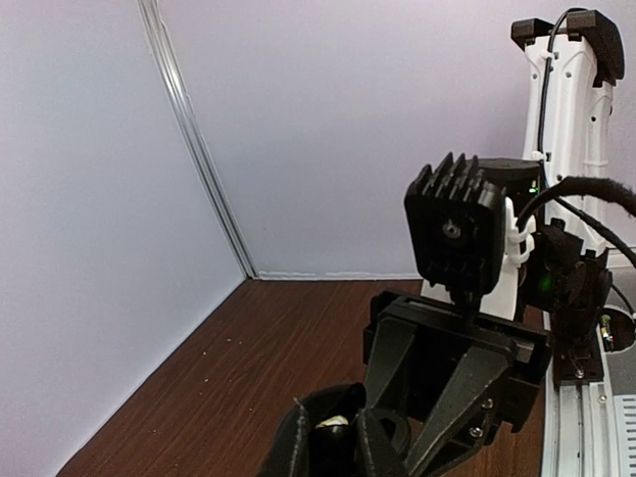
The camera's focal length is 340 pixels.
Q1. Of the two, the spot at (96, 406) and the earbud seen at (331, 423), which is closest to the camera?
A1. earbud seen at (331, 423)

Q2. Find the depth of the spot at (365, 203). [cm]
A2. 69.7

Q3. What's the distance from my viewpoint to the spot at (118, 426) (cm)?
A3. 50.5

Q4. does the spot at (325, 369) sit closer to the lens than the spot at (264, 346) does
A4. Yes

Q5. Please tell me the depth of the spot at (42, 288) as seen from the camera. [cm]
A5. 48.9

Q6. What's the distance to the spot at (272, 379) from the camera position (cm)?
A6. 52.8

